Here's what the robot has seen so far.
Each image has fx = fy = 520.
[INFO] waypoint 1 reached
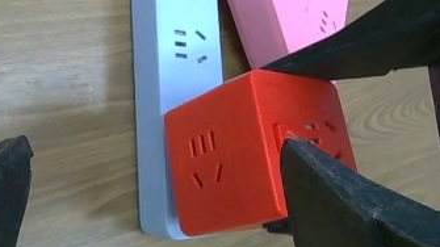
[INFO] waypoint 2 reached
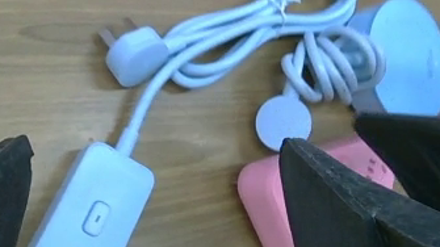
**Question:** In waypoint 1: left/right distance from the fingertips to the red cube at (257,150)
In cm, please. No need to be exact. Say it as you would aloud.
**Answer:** right four centimetres

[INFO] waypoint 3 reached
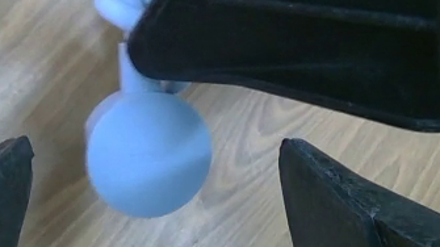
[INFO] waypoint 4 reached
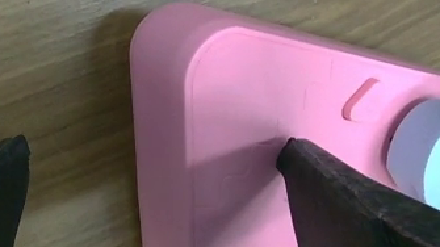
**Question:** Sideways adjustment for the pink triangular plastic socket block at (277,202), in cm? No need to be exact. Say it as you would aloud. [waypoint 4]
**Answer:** right four centimetres

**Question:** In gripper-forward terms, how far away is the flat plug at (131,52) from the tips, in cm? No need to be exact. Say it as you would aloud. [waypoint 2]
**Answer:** twelve centimetres

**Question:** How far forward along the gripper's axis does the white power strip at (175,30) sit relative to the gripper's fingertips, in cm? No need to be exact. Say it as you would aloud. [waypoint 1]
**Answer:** eleven centimetres

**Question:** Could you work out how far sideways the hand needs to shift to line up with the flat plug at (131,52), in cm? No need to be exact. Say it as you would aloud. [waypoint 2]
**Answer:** left two centimetres

